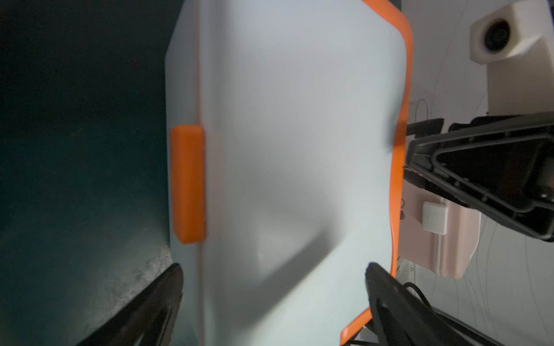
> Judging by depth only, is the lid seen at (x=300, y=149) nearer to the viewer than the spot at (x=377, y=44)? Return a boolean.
true
